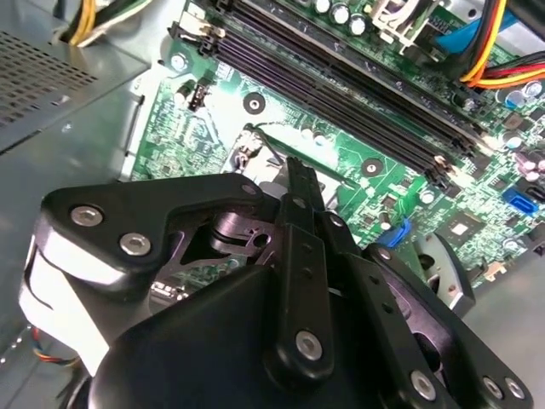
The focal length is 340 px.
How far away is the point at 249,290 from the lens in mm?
79

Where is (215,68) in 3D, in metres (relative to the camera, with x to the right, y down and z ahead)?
(-0.029, -0.068, 0.171)

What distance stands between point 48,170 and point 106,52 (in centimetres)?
7.9

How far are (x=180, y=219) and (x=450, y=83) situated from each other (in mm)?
135

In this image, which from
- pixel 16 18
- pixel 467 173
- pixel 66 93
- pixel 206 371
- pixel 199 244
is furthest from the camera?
pixel 467 173

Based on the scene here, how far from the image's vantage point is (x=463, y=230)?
0.21 metres

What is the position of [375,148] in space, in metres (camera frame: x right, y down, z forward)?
(0.057, -0.029, 0.183)

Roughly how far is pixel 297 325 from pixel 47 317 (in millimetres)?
58

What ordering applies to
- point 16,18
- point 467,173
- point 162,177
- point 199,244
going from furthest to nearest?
point 162,177
point 467,173
point 16,18
point 199,244

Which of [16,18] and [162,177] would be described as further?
[162,177]

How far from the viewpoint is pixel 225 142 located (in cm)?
19.4

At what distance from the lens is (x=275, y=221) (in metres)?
0.12

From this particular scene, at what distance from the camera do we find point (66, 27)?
15.4 cm

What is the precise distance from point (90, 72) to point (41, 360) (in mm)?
164

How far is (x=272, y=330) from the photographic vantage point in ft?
0.22

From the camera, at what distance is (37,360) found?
191mm

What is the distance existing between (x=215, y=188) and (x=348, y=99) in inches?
3.80

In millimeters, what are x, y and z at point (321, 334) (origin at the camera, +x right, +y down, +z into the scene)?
(10, 26, 67)

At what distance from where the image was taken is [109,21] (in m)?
0.15

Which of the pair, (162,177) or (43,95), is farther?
(162,177)

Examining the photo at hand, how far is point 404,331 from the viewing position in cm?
7.9

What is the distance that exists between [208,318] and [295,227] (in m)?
0.04
